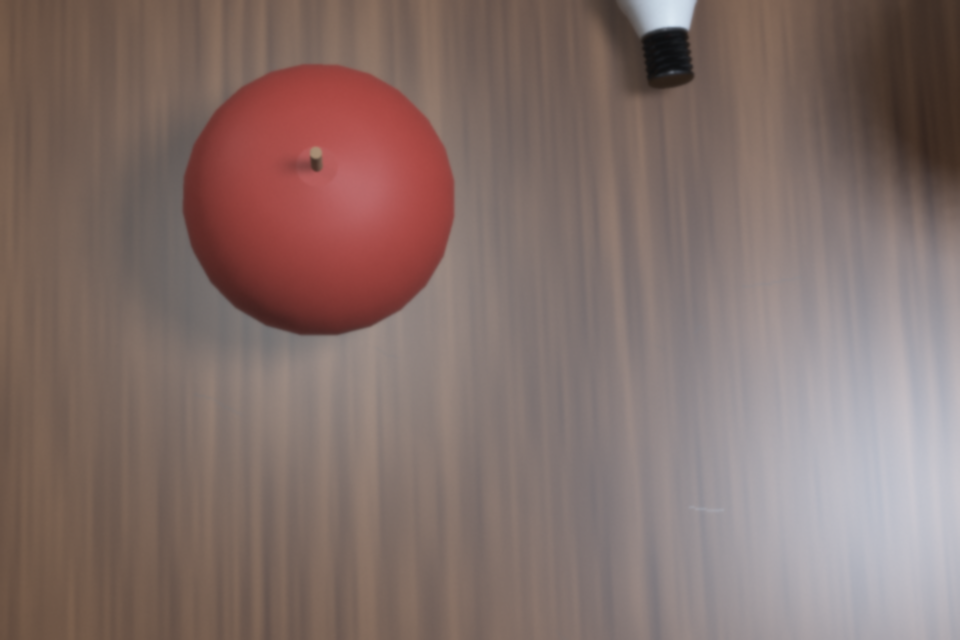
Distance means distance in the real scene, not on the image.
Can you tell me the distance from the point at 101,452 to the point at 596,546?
119 millimetres

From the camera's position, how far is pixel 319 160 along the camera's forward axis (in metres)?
0.356

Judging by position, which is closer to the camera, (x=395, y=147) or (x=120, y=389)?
(x=395, y=147)

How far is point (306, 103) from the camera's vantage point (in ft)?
1.211

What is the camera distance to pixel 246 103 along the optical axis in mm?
374

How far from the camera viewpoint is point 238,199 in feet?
1.200

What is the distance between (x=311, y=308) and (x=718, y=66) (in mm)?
130

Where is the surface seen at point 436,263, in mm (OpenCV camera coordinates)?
(-10, -13, 387)

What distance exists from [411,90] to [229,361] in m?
0.081

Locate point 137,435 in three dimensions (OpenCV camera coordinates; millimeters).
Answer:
(-81, 27, 407)

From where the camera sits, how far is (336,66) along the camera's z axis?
1.260 feet

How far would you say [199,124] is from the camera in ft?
1.386

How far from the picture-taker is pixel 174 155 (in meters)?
0.421

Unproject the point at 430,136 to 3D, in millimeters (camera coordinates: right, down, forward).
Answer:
(-11, -41, 382)

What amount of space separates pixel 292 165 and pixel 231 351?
0.218ft

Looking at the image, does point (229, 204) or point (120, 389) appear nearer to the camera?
point (229, 204)

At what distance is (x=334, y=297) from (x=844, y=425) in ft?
0.437

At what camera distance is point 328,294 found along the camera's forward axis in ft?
1.215

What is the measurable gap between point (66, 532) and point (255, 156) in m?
0.104

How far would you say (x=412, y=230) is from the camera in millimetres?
372
